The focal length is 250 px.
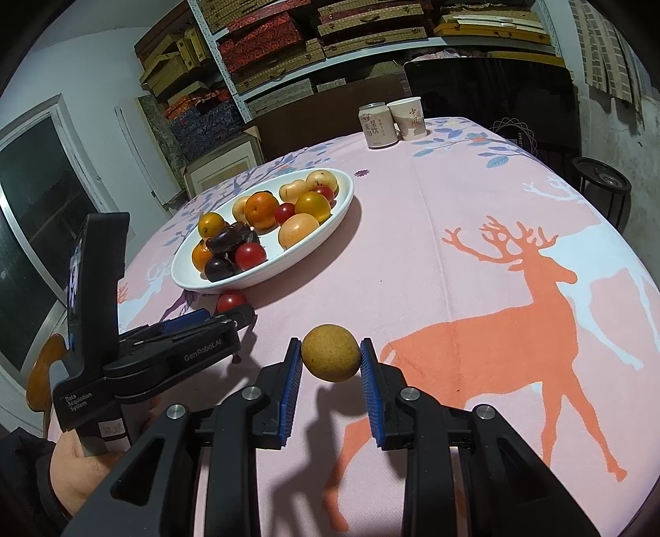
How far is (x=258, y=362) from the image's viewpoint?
18.2 cm

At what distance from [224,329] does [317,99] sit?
1.353 metres

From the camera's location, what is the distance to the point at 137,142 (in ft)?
3.548

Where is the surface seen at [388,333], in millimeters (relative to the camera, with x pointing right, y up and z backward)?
(38, -34, -163)

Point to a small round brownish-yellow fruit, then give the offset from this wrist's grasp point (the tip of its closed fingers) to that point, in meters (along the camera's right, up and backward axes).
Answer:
(330, 352), offset (-0.002, 0.005, 0.020)

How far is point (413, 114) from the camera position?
0.391m

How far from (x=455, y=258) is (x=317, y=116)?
1.286m

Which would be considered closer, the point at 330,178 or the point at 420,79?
the point at 330,178

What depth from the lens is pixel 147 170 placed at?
47.28 inches

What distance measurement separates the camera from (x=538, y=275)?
5.60 inches

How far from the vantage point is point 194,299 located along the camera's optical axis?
0.900 ft

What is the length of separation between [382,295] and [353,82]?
4.224ft

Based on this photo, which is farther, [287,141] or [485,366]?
[287,141]

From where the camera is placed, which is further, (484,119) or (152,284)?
(484,119)

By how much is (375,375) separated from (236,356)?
144mm

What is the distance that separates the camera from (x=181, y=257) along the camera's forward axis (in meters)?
0.308

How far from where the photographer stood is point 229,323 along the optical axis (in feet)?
0.466

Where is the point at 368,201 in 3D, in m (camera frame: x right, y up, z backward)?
(0.045, 0.099, -0.301)
